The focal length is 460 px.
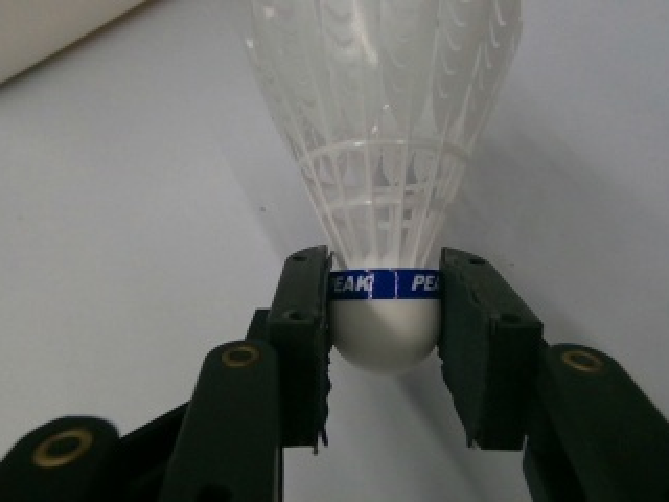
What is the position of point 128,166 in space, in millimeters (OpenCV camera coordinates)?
(-83, -34, 182)

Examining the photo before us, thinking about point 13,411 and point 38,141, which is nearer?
point 13,411

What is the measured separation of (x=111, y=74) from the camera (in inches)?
8.10

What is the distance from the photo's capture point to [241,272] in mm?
153

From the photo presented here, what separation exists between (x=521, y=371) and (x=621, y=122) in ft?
0.379

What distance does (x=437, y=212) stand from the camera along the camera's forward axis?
0.266 feet

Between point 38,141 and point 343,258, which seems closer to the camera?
point 343,258

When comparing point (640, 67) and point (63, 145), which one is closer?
point (640, 67)

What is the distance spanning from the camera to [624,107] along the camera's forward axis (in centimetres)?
14.7

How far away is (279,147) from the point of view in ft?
0.556

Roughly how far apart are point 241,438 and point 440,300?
0.048 meters

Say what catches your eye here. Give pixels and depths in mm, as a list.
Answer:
- pale table (84, 260): 169 mm
- shuttlecock (383, 157): 77 mm

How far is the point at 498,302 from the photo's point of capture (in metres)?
0.074

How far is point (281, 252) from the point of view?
153mm

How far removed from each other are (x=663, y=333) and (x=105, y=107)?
0.724 ft

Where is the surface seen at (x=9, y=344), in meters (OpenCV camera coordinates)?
(-0.116, 0.033, 0.162)

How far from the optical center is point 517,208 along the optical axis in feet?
0.463

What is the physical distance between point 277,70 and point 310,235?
0.254 feet
